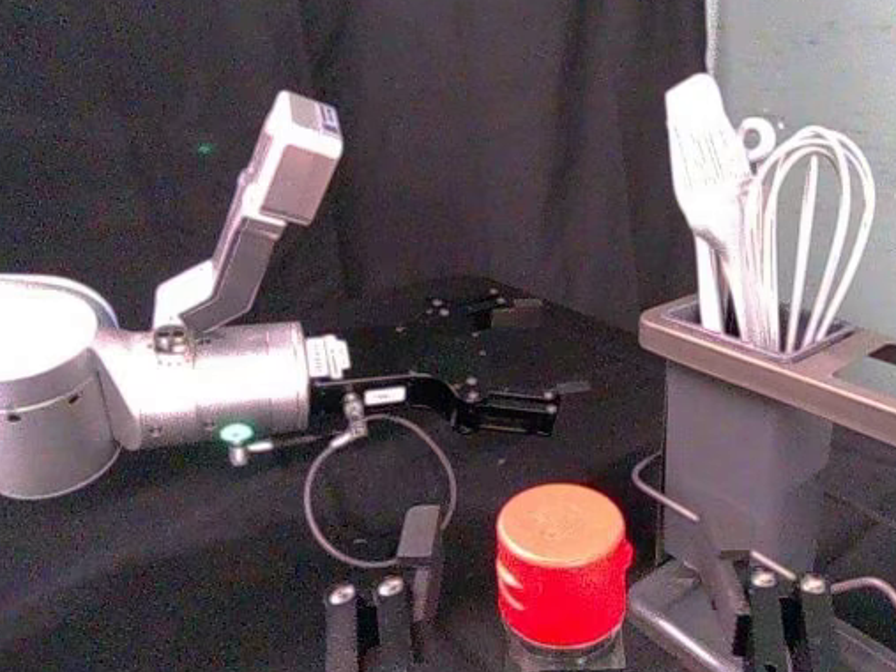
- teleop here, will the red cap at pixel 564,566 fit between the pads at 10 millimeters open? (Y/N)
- N
